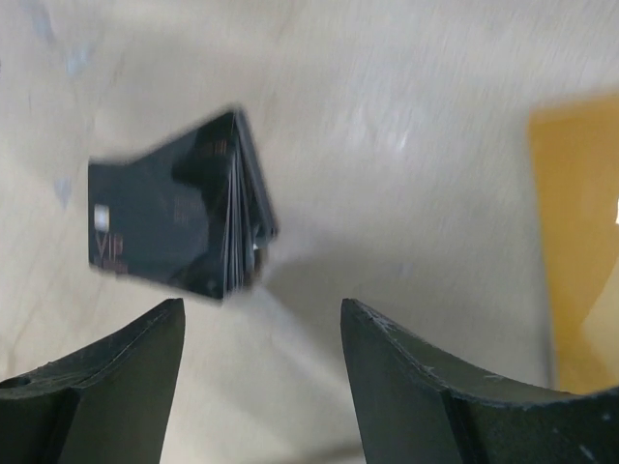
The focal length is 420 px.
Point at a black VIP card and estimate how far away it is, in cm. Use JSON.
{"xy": [182, 229], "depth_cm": 17.6}
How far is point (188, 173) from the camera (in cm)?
17.1
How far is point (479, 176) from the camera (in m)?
0.126
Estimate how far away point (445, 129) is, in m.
0.130
